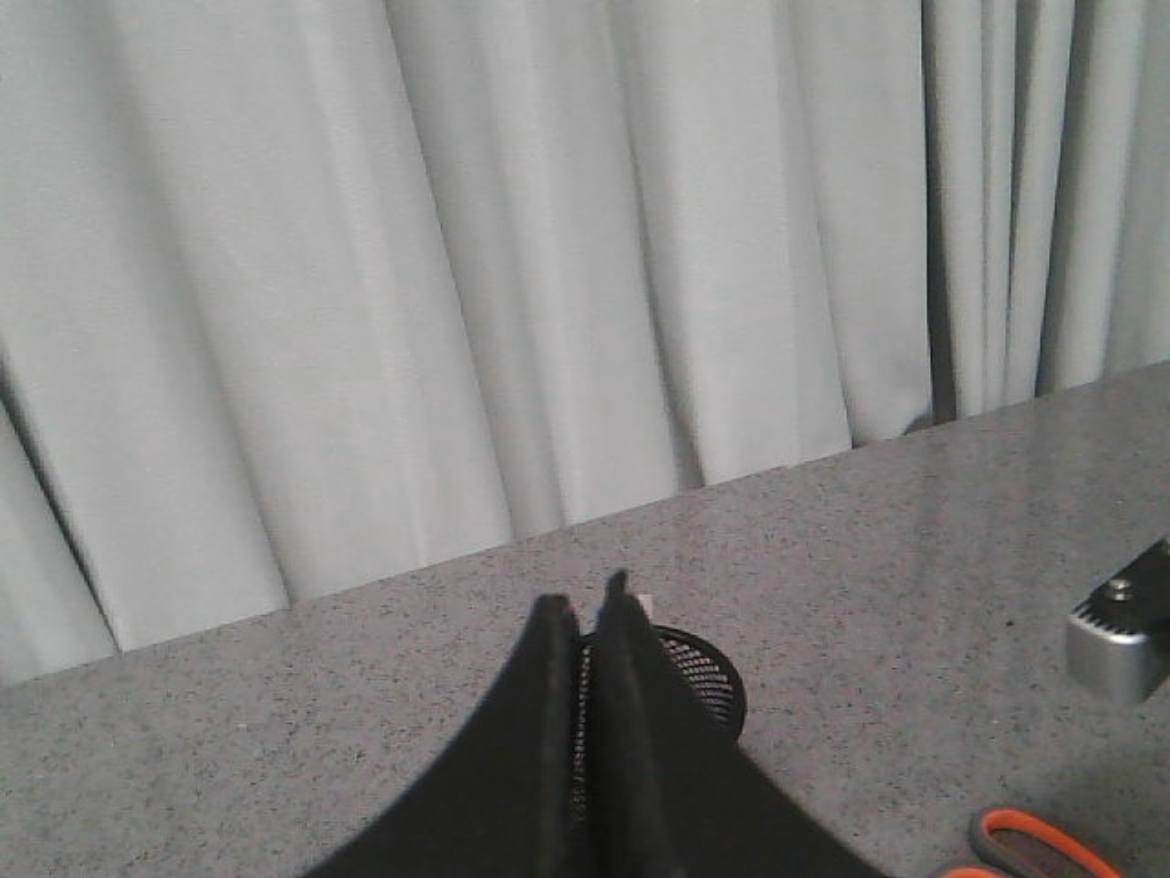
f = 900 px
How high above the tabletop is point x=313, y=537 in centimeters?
3.0 cm

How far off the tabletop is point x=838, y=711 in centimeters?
0.0 cm

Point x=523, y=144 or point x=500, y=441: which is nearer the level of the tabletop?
point x=500, y=441

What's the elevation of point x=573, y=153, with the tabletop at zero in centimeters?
26.5 cm

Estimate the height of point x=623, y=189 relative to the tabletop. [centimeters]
23.3 cm

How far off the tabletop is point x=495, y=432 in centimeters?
7.9 cm

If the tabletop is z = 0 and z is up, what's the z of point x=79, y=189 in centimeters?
28.6 cm

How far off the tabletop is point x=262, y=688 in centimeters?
0.0 cm

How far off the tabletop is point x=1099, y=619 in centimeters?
17.4 cm

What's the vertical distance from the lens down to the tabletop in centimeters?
35.0 cm

